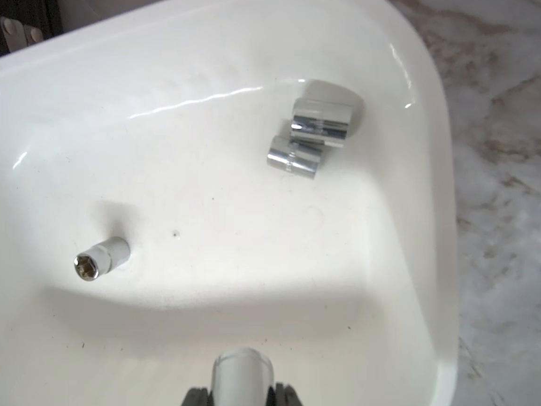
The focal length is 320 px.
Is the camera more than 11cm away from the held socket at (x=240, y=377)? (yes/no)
no
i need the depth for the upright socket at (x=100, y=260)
16.1cm
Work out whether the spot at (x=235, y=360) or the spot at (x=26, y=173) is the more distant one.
the spot at (x=26, y=173)
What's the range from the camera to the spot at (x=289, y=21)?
10.5cm
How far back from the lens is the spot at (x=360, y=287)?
16.6cm
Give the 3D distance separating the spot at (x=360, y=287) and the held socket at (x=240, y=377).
9.6cm
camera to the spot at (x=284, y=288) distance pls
17.3cm
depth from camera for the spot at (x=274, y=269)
17.2cm
